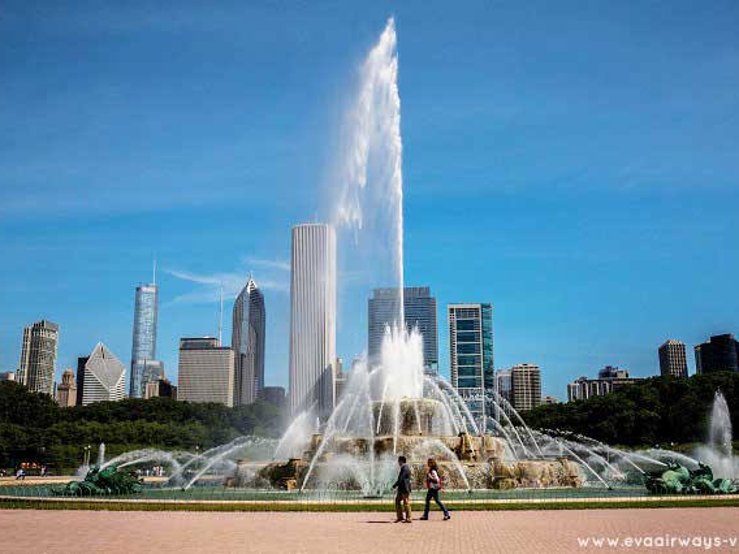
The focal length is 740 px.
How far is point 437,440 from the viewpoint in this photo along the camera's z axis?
3324 cm

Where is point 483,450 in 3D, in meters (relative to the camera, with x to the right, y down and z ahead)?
(5.30, 8.09, 34.55)

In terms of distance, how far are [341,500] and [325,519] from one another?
6.03m

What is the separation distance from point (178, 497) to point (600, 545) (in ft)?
57.6

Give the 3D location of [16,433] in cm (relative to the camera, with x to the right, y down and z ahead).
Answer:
(-3418, 1518, 7249)

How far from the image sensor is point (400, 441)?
33077 mm

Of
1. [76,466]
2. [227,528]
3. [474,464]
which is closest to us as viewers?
[227,528]

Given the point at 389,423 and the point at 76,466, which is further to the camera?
the point at 76,466

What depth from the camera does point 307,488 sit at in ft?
103

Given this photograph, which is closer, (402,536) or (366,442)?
(402,536)

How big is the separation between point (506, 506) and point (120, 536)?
36.3 feet

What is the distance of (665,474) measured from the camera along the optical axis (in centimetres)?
2663

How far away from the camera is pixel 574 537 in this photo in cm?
1457

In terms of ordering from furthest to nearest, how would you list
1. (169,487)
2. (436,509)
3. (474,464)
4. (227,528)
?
(169,487) → (474,464) → (436,509) → (227,528)

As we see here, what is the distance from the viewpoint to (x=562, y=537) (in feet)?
47.9

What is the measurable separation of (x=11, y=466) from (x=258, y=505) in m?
60.0

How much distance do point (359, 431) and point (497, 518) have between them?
2787cm

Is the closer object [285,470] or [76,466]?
[285,470]

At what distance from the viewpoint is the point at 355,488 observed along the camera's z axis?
101ft

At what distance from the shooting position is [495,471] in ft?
103

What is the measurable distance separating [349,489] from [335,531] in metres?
14.8

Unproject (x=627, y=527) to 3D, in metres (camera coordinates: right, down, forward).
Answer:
(5.64, 5.47, 16.17)

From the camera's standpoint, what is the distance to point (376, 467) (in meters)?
31.9
